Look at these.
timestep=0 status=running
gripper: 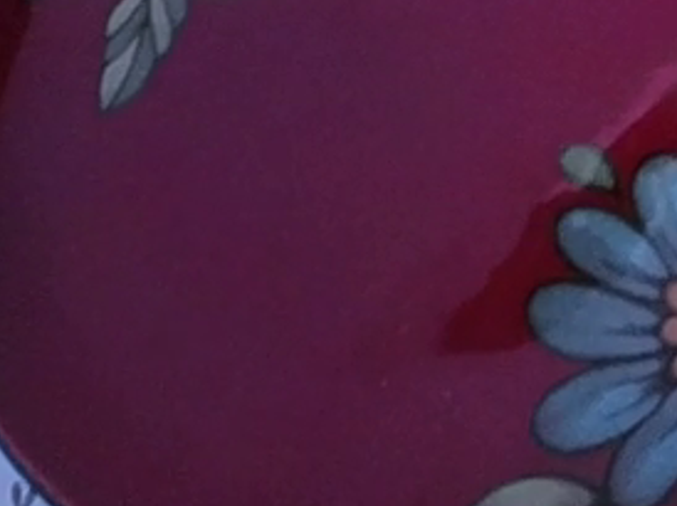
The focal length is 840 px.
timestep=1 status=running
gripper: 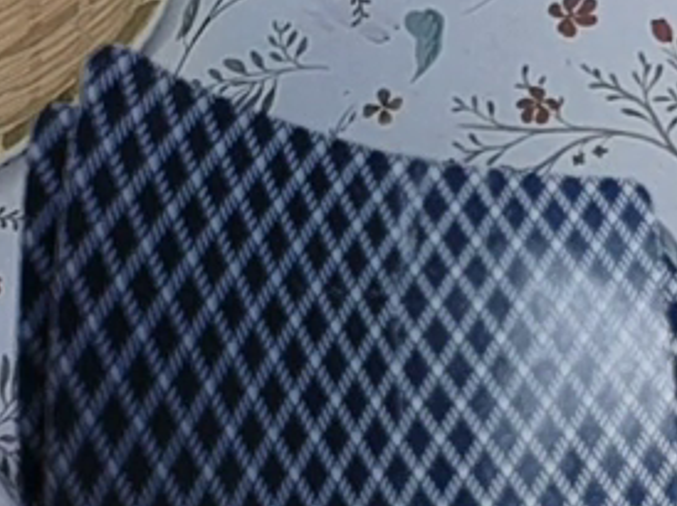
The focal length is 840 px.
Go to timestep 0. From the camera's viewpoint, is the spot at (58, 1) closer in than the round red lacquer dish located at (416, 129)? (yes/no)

No.

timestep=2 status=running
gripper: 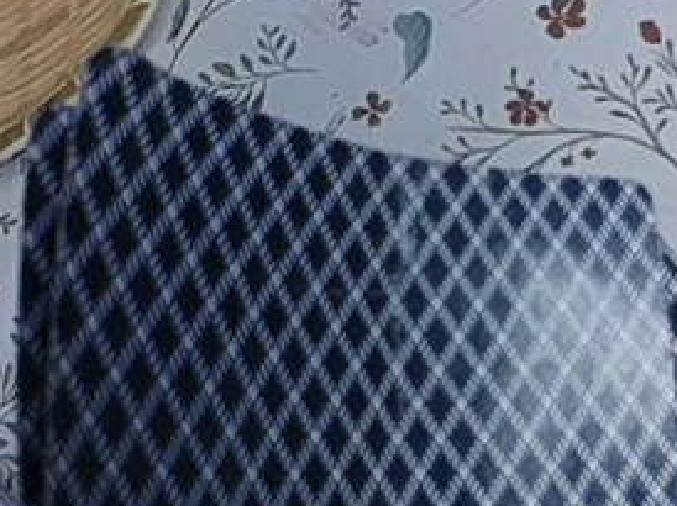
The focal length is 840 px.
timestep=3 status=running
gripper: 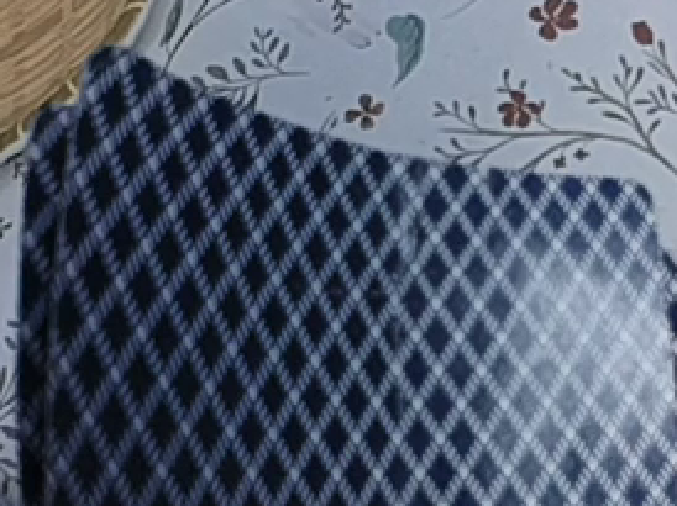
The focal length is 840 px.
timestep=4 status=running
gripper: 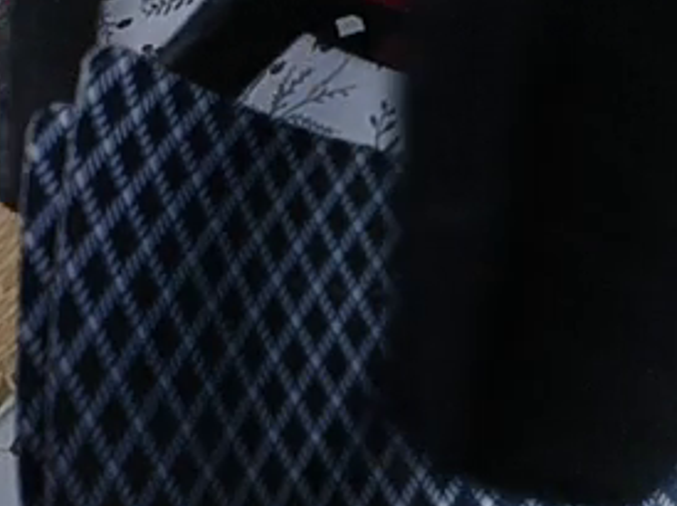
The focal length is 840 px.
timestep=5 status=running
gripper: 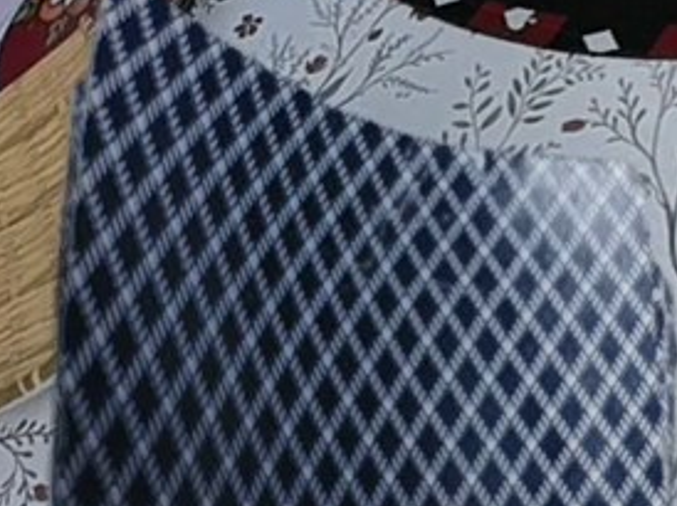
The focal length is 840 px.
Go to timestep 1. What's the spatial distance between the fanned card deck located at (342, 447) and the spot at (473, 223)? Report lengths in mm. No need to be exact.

24 mm.

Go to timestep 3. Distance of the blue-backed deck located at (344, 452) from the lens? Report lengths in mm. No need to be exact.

67 mm.

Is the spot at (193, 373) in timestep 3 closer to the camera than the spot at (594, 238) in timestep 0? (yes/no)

Yes.

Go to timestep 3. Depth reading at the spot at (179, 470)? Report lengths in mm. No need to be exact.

61 mm.

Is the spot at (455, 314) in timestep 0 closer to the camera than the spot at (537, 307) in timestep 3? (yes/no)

No.

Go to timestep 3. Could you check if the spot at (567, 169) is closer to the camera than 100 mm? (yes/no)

No.

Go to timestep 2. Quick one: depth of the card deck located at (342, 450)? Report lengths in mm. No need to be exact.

66 mm.

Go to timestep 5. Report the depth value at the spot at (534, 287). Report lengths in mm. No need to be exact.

77 mm.

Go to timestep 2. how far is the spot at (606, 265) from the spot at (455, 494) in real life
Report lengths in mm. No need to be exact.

27 mm.

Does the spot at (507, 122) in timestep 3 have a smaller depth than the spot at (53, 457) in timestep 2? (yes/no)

No.

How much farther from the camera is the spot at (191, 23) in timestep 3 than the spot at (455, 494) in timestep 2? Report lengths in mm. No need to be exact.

241 mm.

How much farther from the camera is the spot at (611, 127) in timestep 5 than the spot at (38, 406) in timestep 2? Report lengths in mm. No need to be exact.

246 mm.

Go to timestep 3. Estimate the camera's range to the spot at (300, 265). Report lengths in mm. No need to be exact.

69 mm.

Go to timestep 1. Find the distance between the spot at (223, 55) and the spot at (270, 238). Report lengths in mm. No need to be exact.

243 mm.

